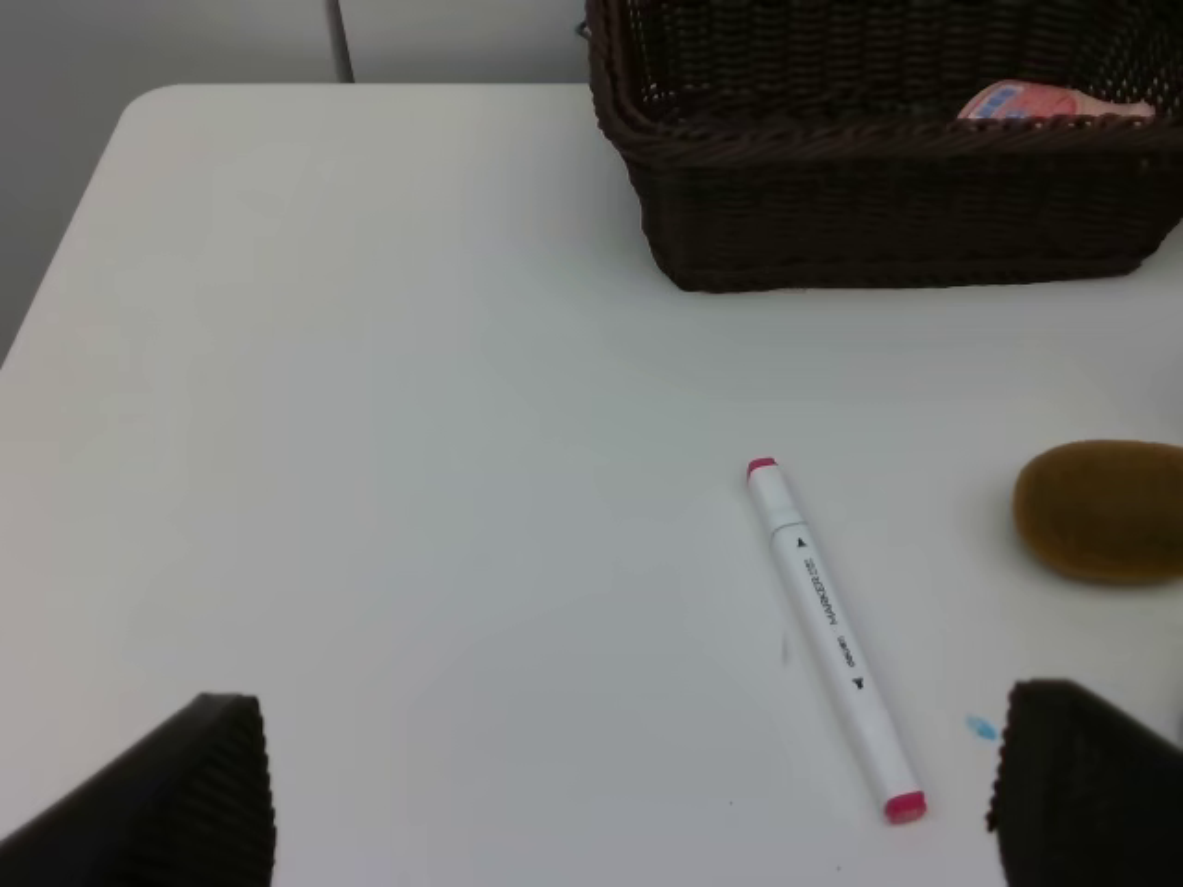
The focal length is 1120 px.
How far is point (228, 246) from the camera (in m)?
0.580
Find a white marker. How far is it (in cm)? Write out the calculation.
Position in the image: (832, 638)
Opposite edges: (755, 460), (909, 822)
Span in pixels = √((909 − 755)² + (822 − 460)²) = 393 px
Physical span ≈ 15.4 cm
Depth = focal length × physical span ÷ span in pixels = 1120 × 15.4 ÷ 393 = 43.9 cm
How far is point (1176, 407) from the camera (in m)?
0.501
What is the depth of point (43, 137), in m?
0.760
